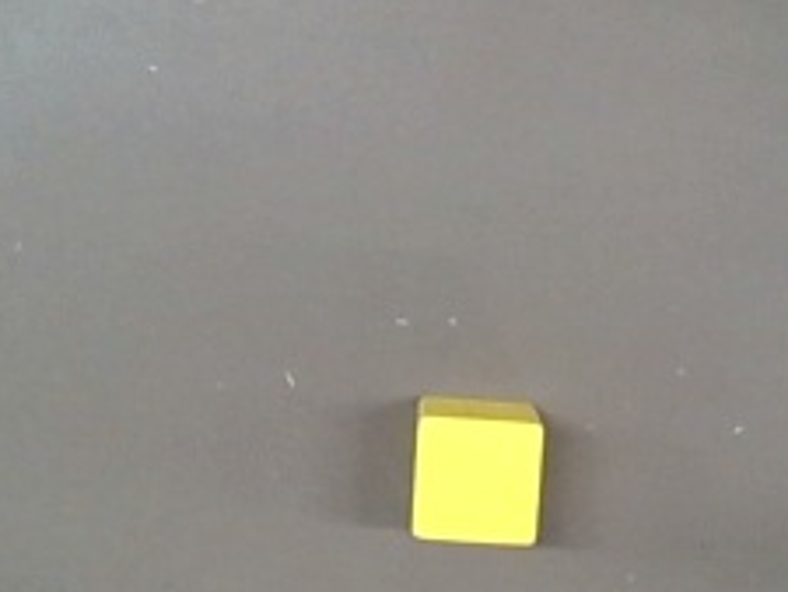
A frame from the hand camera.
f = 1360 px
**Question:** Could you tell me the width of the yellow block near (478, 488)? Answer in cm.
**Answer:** It measures about 5.0 cm.

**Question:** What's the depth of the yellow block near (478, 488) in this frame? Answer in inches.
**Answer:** The camera is 21.1 in from the yellow block near (478, 488).

